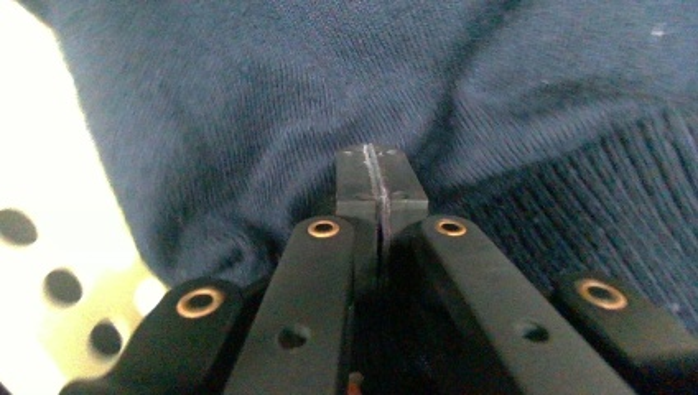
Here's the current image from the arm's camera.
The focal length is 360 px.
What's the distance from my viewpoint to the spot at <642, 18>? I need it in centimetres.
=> approximately 11.1 cm
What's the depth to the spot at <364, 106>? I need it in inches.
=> approximately 4.7 in
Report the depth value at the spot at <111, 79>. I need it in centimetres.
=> approximately 12.4 cm
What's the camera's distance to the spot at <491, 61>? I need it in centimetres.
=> approximately 12.0 cm
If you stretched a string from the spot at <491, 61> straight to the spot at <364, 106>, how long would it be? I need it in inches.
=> approximately 1.8 in
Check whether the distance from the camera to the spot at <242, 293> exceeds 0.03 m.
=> yep
